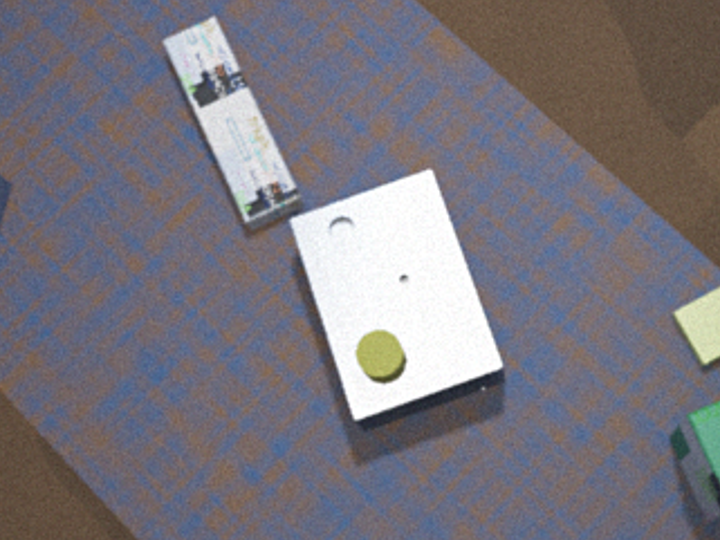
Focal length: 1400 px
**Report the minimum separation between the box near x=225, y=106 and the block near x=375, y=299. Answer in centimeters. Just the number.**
1.2

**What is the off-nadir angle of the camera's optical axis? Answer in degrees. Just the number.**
15

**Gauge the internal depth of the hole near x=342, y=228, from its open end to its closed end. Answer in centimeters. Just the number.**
0.5

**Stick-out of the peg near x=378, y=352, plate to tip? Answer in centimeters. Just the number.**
1.8

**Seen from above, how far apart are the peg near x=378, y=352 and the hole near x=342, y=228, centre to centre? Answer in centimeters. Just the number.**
5.1

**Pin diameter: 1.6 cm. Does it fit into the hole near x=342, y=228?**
No.

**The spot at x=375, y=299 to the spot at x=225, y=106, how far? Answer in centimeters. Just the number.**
10.4

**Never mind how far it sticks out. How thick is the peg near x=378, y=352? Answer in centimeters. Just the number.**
1.7

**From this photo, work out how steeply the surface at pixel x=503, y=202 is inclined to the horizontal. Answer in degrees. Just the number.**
0

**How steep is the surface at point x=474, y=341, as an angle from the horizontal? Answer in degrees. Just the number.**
0

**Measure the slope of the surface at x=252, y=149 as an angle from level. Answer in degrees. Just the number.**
0

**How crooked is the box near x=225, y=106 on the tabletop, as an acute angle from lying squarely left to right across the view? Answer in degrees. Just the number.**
65

